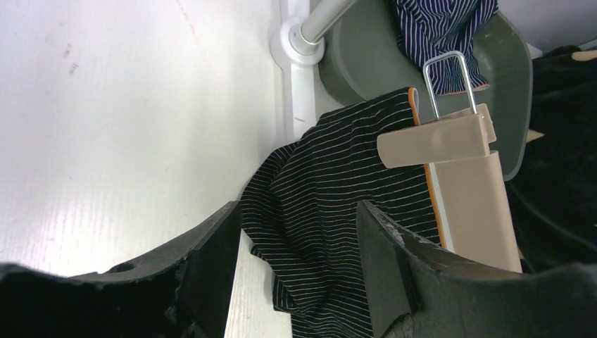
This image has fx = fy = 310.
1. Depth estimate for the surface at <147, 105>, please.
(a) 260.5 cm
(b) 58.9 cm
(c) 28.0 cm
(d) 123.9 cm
c
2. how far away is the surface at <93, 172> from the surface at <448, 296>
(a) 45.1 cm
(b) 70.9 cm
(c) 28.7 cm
c
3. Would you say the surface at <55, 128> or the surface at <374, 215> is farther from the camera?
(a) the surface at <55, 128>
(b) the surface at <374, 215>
a
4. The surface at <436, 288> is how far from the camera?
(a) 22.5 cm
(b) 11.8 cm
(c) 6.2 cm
c
